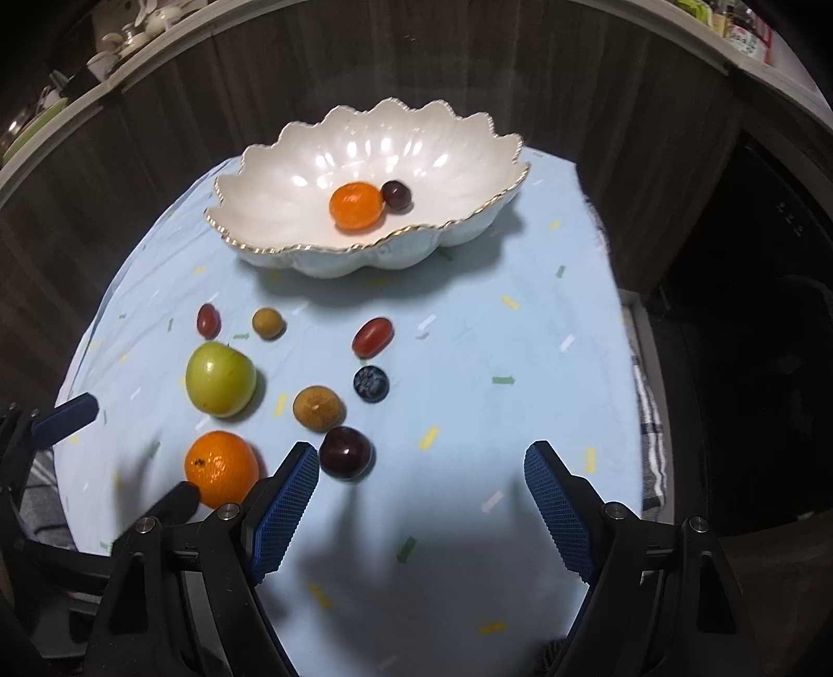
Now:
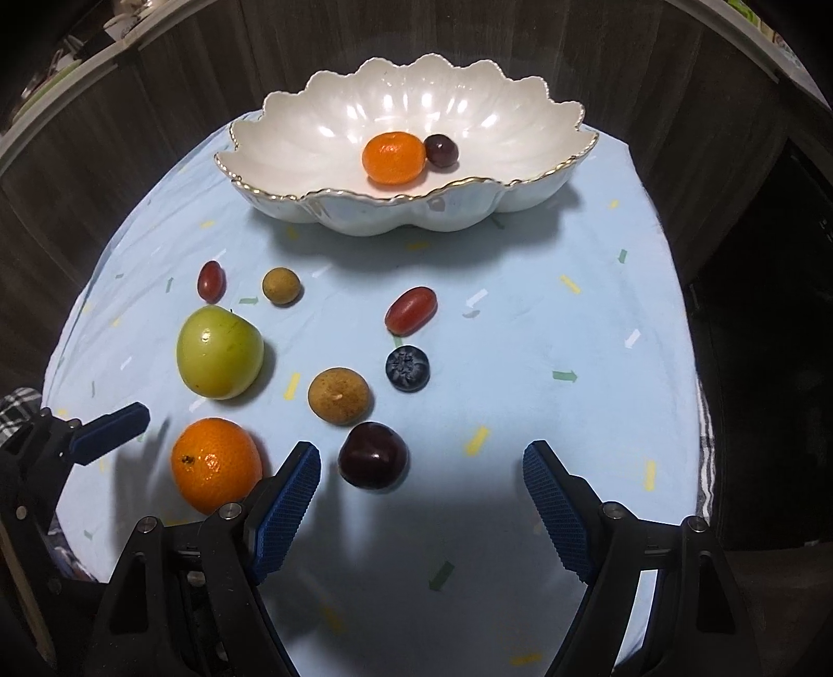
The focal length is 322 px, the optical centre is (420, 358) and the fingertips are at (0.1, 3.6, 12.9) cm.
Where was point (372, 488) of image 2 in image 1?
[344, 477]
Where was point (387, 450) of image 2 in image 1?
[355, 447]
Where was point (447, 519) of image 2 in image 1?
[408, 501]
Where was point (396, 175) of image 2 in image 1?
[358, 222]
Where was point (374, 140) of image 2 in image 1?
[338, 191]
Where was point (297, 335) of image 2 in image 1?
[283, 362]
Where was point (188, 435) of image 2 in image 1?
[198, 444]
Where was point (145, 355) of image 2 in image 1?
[152, 386]
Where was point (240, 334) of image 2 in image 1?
[237, 363]
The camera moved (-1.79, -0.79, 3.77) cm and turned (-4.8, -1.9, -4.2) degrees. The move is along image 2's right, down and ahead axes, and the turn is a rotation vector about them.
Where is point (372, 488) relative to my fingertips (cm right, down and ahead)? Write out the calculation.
In image 1: (344, 477)
Lens distortion: small
Without the rotation = (344, 477) rotated by (4.8, 1.9, 4.2) degrees = (350, 441)
Disparity in y = 441 - 488 = -47 px
Pixels from centre = 441 - 358 = 83 px
Depth = (focal length * move down - pixels from centre * move ahead) / disparity = (322 * (-0.79) - 83 * 3.77) / (-47) = (-254.38 - 312.91) / (-47) = -567.29 / (-47) = 12.1 cm
Right of the camera ≈ -2.0 cm
Down from the camera ≈ 5.2 cm
Offset = (right, down, depth) - fingertips = (-2.0, 5.2, 12.1) - (0.1, 3.6, 12.9) = (-2.1, 1.6, -0.8) cm
Is that point where the fingertips would close? maybe
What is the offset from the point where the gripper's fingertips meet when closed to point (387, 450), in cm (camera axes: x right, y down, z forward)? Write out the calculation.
In image 1: (355, 447)
Lens distortion: small
Without the rotation = (355, 447) rotated by (4.8, 1.9, 4.2) degrees = (362, 414)
Disparity in y = 414 - 450 = -36 px
Pixels from centre = 414 - 358 = 56 px
Depth = (focal length * move down - pixels from centre * move ahead) / disparity = (322 * (-0.79) - 56 * 3.77) / (-36) = (-254.38 - 211.12) / (-36) = -465.5 / (-36) = 12.9 cm
Right of the camera = (x - centre x) * depth / focal length = (387 - 420) * 12.9 / 322 = -1.3 cm
Down from the camera = (y - centre y) * depth / focal length = (450 - 358) * 12.9 / 322 = 3.7 cm
Offset = (right, down, depth) - fingertips = (-1.3, 3.7, 12.9) - (0.1, 3.6, 12.9) = (-1.4, 0.1, 0.0) cm
Is that point where the fingertips would close? yes
